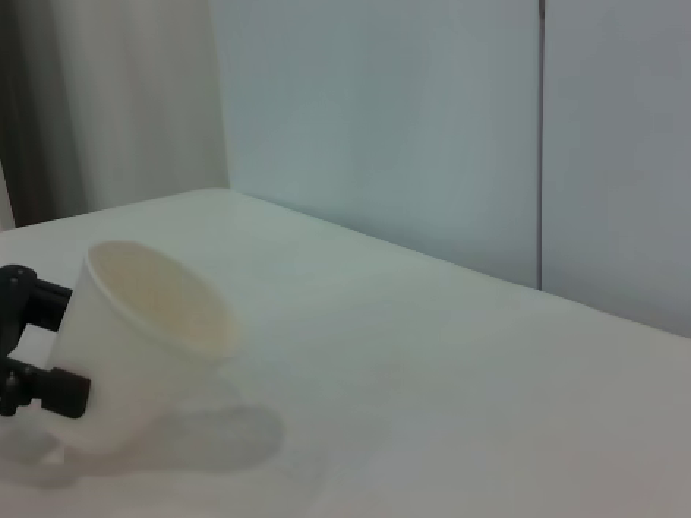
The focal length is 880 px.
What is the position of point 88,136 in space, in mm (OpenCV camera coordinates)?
(-457, -218, 1561)

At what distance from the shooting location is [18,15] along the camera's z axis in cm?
167.1

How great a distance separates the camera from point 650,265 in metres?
0.524

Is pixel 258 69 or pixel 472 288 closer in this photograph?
pixel 472 288

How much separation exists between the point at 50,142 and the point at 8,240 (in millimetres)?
983

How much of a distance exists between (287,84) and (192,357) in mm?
436

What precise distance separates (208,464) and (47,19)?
134.4 cm

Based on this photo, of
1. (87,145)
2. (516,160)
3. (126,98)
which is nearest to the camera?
(516,160)

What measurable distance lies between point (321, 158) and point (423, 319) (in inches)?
9.50

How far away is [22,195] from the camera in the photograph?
6.335ft

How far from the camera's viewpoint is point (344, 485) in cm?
39.6

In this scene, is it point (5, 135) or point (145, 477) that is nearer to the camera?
point (145, 477)

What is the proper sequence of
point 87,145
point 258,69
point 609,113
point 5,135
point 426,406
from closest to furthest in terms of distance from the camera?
1. point 426,406
2. point 609,113
3. point 258,69
4. point 87,145
5. point 5,135

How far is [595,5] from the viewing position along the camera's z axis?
1.653ft

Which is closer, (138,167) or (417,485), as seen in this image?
(417,485)

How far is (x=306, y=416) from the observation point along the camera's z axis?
45.5 cm

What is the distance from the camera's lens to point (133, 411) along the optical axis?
0.387 m

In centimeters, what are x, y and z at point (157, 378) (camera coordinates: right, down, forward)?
(-8.0, 5.1, 37.6)

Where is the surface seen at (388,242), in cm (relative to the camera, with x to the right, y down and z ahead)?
(3.5, -1.4, 71.4)

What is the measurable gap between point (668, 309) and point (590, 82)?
0.454 feet

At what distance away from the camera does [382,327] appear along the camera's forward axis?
0.554 m

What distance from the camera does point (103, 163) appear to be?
5.063 feet

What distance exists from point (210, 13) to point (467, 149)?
0.344 m
